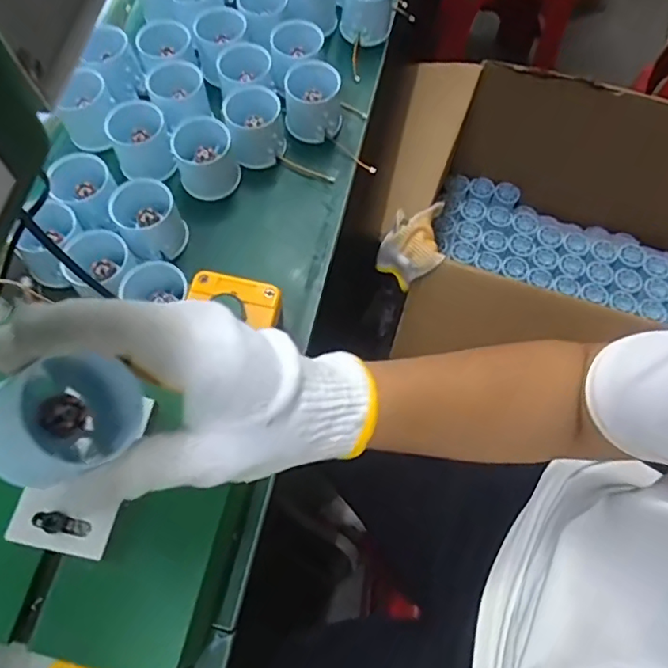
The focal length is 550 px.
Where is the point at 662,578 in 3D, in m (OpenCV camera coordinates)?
(0.196, 0.146, 0.327)

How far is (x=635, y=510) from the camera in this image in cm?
36.0

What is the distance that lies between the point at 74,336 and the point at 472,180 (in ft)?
3.937

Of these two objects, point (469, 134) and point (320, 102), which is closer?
point (320, 102)

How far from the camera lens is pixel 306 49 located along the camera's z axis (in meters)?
0.557

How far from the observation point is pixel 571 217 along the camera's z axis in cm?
134.9

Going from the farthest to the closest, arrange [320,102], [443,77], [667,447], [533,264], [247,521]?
[533,264] → [443,77] → [320,102] → [247,521] → [667,447]

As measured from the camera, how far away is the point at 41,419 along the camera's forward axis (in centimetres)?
23.5

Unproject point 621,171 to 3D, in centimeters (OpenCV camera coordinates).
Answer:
(61.5, -34.8, 117.1)

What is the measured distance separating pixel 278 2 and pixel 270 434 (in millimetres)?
490

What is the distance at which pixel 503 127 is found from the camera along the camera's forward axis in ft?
3.777

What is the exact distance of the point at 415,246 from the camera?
83.1 centimetres

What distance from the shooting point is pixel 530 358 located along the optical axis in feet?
1.291

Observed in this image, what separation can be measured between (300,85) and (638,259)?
3.140 ft

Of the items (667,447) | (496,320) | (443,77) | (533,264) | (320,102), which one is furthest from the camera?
(533,264)

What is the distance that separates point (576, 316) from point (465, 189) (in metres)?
0.584

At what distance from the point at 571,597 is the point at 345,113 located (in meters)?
0.475

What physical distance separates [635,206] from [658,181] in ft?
0.307

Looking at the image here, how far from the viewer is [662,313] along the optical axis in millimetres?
1138

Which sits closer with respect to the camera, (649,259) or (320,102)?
(320,102)

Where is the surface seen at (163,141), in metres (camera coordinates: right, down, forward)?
(-0.156, -0.176, 0.500)

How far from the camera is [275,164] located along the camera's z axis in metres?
0.526

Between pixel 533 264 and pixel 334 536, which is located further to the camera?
pixel 533 264
